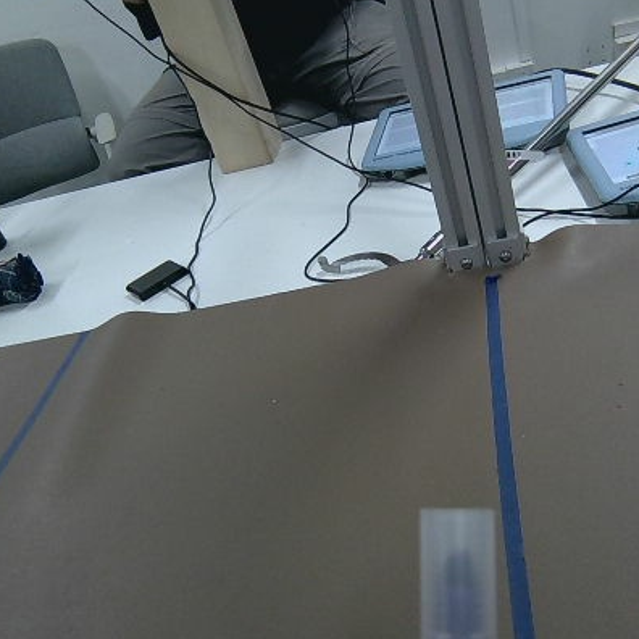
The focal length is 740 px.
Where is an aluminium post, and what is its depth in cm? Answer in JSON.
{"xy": [444, 105], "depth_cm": 55.0}
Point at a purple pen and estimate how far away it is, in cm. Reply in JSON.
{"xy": [459, 622], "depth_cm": 15.5}
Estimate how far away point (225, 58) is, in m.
1.146
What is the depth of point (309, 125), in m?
1.350
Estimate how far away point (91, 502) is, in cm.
52.9
